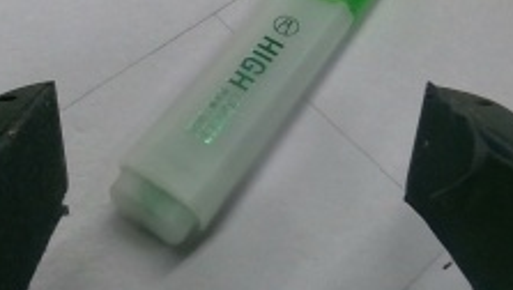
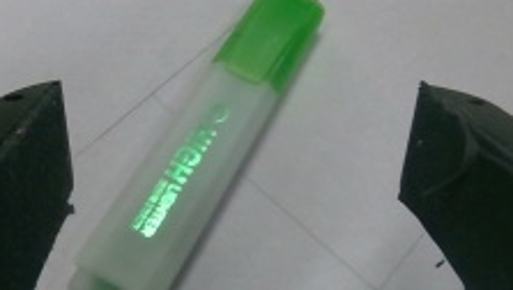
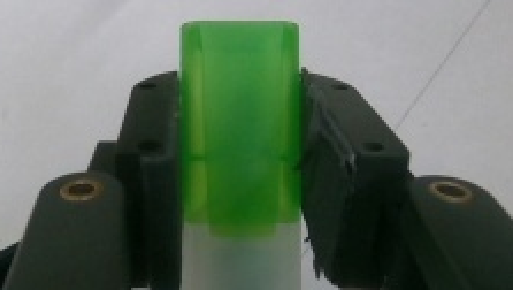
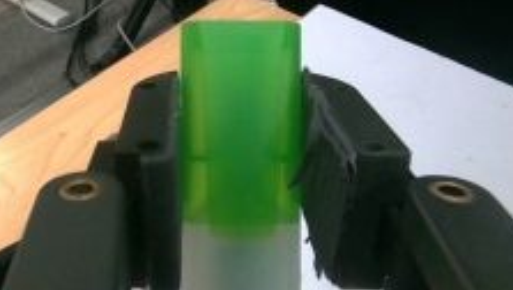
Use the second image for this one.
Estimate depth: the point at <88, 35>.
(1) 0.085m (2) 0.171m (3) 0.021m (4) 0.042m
2
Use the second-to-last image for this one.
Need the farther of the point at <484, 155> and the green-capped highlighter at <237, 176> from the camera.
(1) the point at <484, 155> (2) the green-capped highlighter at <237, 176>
1
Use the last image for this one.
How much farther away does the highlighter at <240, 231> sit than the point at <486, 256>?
0.022m
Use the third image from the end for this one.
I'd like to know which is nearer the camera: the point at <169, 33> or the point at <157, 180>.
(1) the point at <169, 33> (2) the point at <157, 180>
2
